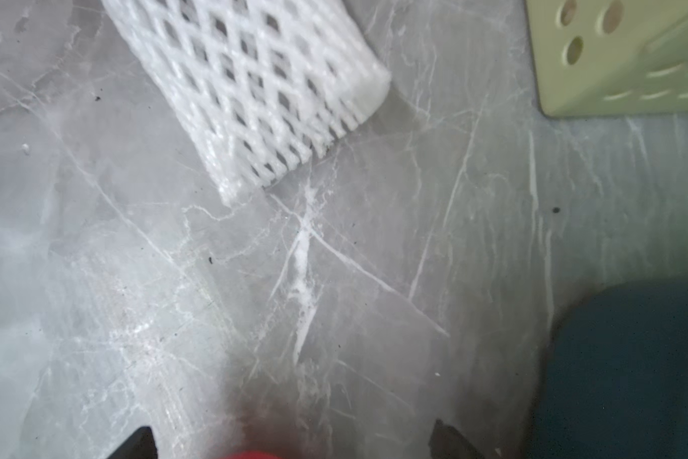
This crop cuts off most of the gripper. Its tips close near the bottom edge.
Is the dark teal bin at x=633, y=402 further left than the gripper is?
no
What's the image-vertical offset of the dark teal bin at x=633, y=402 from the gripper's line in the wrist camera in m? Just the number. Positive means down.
-0.016
